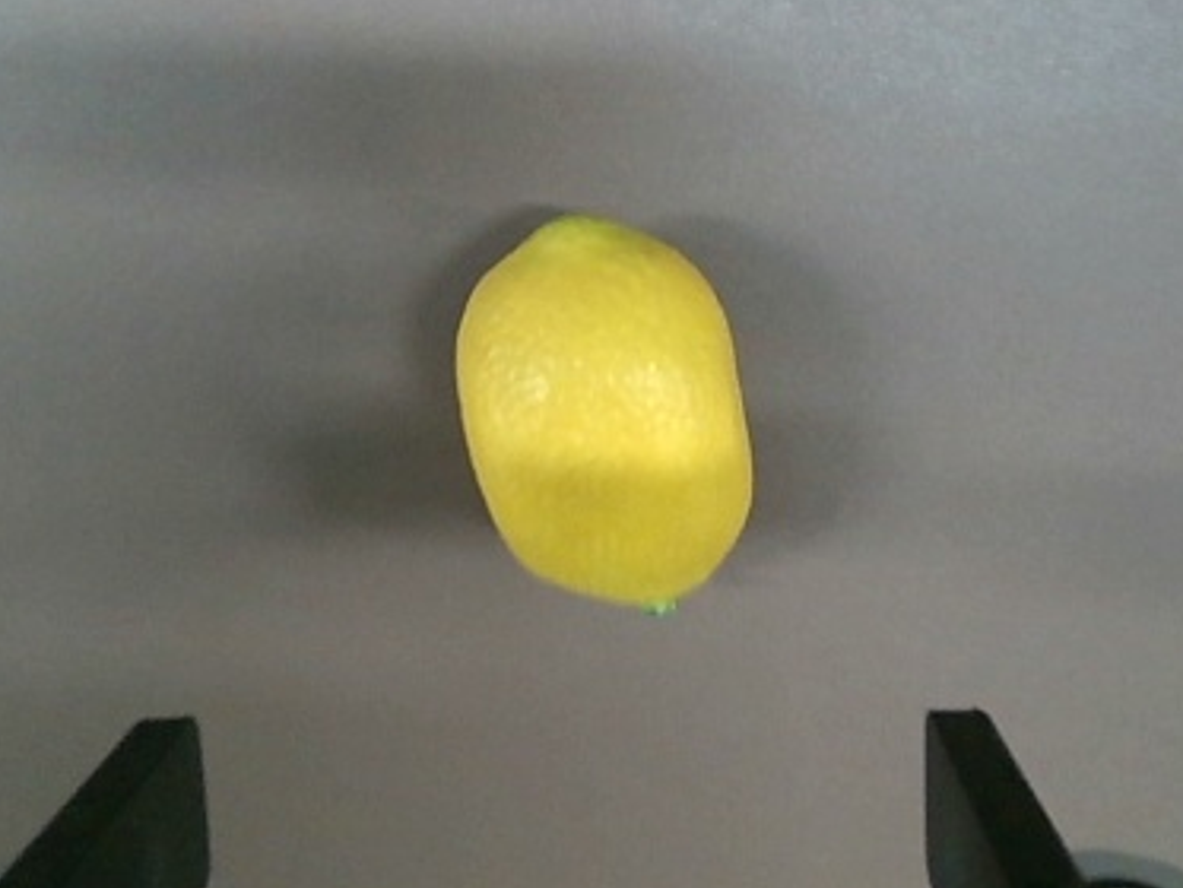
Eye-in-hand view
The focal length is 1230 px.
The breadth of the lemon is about 60 millimetres.
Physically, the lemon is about 84 millimetres in length.
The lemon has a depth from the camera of 245 millimetres.
